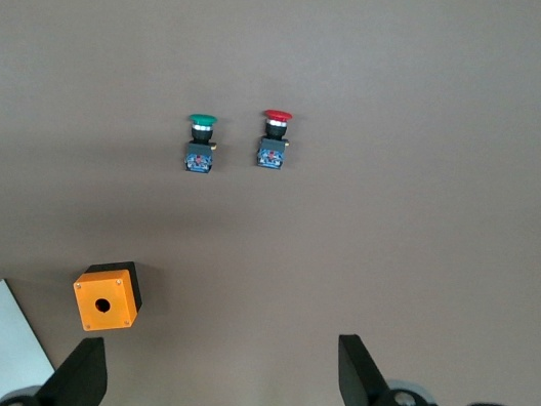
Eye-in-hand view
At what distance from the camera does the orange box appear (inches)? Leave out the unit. 22.3
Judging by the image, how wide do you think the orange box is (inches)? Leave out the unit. 3.5
